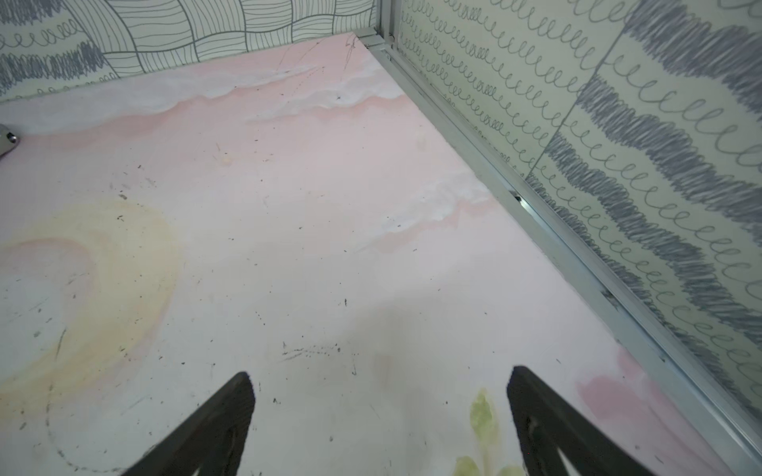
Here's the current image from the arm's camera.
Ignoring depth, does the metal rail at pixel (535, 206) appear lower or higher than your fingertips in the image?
higher
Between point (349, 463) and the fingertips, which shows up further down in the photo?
point (349, 463)
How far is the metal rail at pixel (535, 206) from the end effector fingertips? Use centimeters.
27.2 cm
